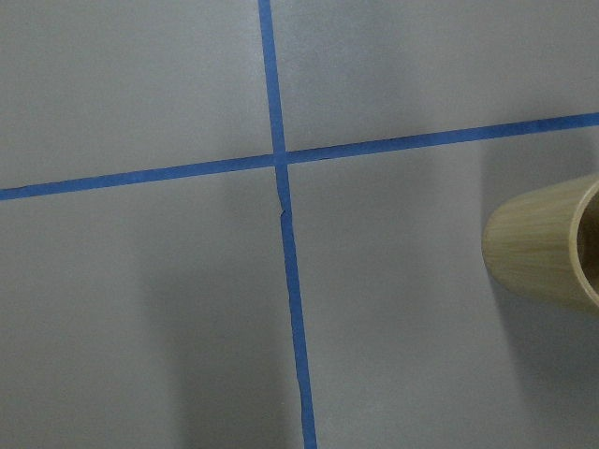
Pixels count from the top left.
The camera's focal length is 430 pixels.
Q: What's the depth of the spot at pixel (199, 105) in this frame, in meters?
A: 0.358 m
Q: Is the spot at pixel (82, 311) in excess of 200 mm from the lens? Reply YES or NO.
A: YES
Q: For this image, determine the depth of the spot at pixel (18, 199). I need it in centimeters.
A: 36.6 cm
